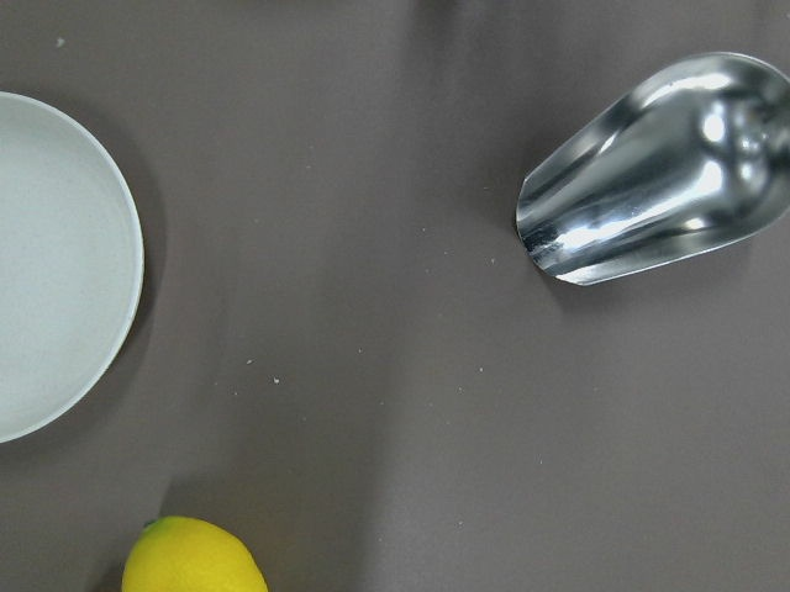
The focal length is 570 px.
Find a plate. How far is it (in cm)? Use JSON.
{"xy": [49, 321], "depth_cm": 33.5}
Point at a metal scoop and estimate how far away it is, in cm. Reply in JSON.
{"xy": [654, 167], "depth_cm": 30.5}
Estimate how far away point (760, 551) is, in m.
0.316
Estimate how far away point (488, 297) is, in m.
0.330
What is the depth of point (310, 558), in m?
0.326
